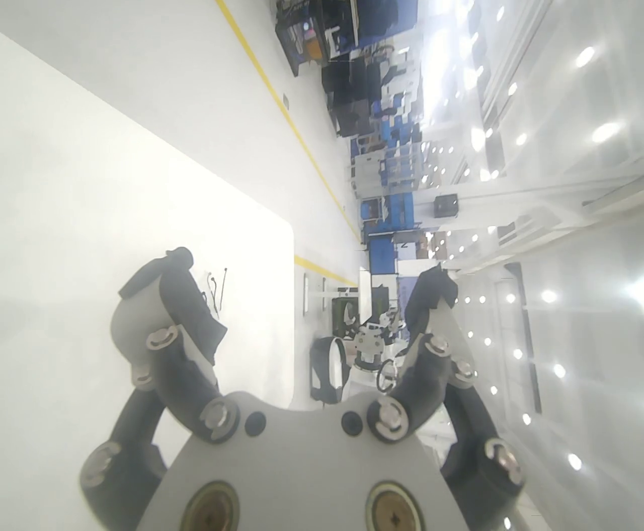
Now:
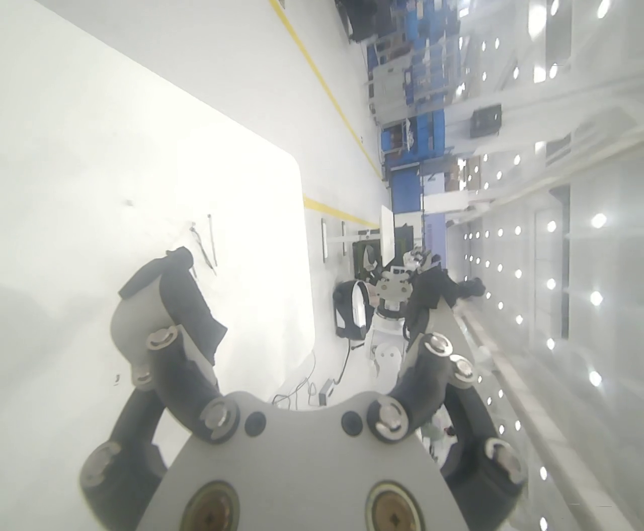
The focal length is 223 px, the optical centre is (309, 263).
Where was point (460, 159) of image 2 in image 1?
[427, 232]
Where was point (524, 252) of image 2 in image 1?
[490, 320]
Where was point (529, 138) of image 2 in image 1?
[482, 222]
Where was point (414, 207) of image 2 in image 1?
[389, 270]
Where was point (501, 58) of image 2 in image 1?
[455, 160]
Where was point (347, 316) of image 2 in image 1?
[323, 375]
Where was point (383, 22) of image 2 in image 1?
[363, 125]
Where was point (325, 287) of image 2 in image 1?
[303, 342]
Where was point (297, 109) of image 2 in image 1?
[291, 180]
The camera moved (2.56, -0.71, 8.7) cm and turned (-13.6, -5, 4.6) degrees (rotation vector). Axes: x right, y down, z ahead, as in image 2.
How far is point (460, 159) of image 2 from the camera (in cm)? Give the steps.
In image 1: (427, 232)
Lens distortion: small
Corrected for the turn = (427, 232) rotated by (13.6, 5, -4.6) degrees = (458, 160)
Shift in x = 458 − 460 = -2 px, too small to triangulate
Depth by eye ≈ 545.0 cm
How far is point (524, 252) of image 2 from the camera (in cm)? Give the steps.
In image 1: (490, 320)
Lens distortion: small
Corrected for the turn = (490, 320) rotated by (13.6, 5, -4.6) degrees = (522, 252)
Shift in x = 522 − 524 = -2 px, too small to triangulate
Depth by eye ≈ 558.6 cm
